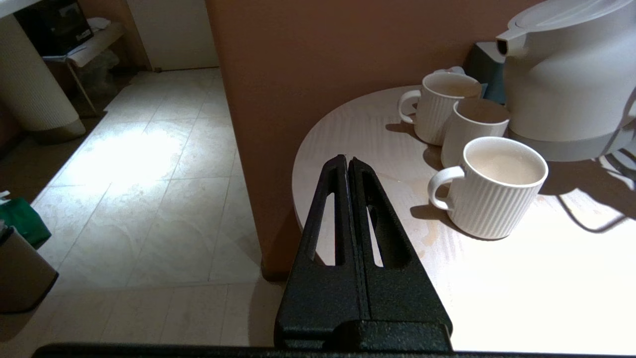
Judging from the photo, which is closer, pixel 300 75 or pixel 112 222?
pixel 300 75

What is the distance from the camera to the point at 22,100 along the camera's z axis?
1439 millimetres

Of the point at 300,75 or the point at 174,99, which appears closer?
the point at 300,75

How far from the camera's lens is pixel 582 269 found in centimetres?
34.3

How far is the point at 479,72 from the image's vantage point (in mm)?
610

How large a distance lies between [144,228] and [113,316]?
34.0 cm

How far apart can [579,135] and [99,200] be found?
1584 millimetres

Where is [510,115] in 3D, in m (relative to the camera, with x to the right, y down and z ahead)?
(0.253, -0.091, 0.408)

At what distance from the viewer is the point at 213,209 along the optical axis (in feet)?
4.305

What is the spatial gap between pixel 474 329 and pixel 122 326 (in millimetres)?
1073

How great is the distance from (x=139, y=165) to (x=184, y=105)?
0.575 metres

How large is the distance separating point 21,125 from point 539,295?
7.098 ft

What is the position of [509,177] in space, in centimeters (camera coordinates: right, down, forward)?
(23.6, -1.0, 38.4)

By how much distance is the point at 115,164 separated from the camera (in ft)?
4.965

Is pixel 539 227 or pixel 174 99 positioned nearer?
pixel 539 227

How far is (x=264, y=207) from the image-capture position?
0.907m

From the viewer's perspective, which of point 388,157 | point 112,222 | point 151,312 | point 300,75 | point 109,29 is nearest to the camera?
point 388,157

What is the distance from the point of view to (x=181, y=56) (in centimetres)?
231.2

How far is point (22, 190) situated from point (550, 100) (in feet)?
6.201

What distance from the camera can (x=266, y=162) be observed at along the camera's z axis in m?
0.797

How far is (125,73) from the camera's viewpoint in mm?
2212

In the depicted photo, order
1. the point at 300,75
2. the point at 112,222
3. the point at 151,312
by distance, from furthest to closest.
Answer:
the point at 112,222
the point at 151,312
the point at 300,75

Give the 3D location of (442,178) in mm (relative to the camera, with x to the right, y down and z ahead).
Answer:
(145, -8, 363)
